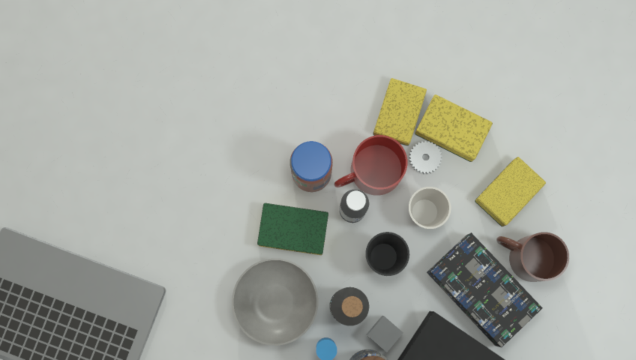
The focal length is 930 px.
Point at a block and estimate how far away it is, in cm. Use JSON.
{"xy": [385, 333], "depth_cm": 153.3}
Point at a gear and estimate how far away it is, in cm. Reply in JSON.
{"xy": [431, 155], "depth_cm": 160.1}
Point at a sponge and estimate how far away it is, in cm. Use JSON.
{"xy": [454, 128], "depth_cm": 158.4}
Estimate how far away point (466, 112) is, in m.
1.59
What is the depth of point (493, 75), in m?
1.63
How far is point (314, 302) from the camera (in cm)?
155.4
